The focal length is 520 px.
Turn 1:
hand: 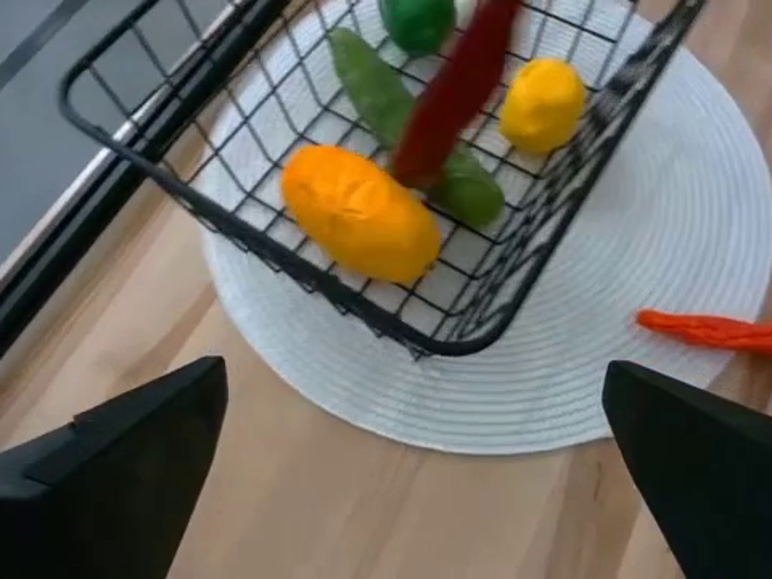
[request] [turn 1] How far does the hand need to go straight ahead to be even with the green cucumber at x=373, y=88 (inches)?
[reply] around 10.2 inches
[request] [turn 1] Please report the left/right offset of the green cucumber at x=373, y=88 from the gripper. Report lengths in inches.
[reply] left by 0.6 inches
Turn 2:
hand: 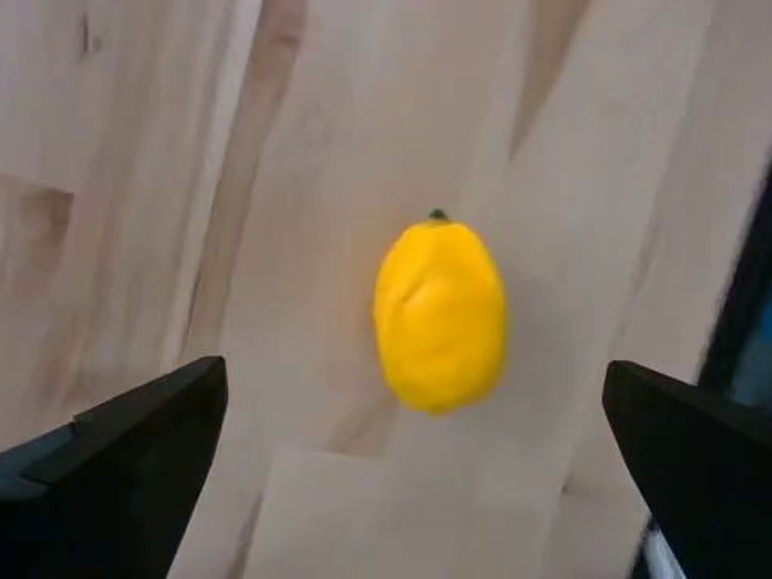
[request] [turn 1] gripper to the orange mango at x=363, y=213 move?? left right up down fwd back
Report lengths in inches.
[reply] left by 0.8 inches / up by 0.0 inches / forward by 7.1 inches
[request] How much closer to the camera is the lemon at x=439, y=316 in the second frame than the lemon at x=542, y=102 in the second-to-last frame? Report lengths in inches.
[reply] 5.8 inches
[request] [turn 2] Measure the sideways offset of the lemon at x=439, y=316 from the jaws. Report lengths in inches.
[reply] right by 0.3 inches
